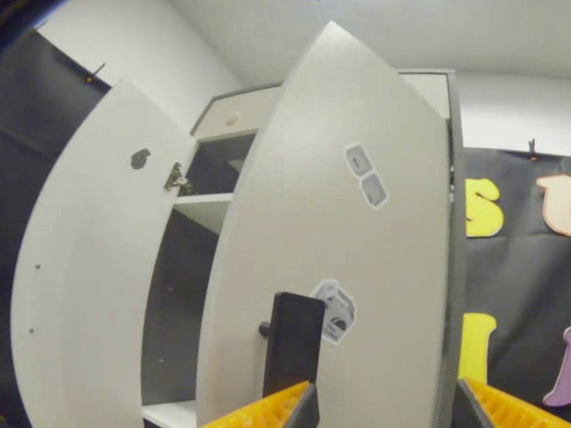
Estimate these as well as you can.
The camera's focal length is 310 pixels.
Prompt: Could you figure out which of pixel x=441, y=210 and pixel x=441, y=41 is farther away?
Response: pixel x=441, y=41

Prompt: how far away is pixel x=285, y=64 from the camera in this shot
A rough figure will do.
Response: Depth: 1766 millimetres.

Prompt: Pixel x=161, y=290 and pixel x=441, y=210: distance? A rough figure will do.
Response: 506 millimetres or so.

